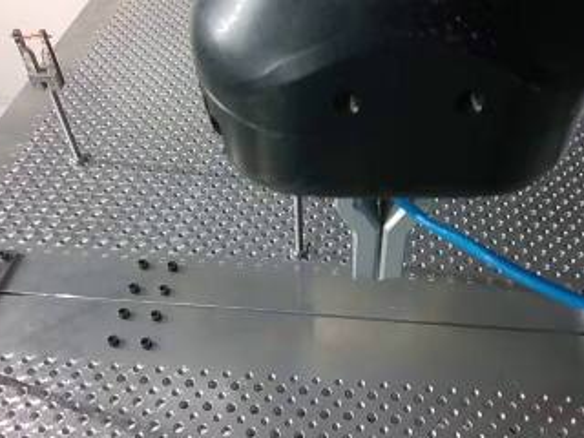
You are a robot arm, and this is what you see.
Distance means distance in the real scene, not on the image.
I'd like to know the distance between pixel x=289, y=287 and pixel x=62, y=360.
=> 21.5cm
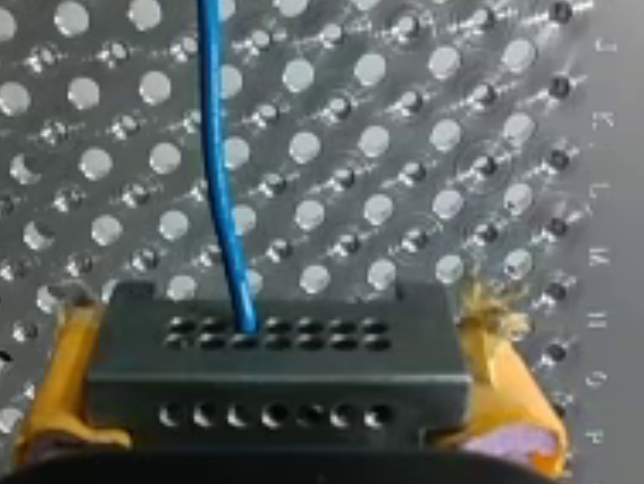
I'd like to know the distance between pixel x=332, y=124 and pixel x=103, y=56.
=> 6.6cm
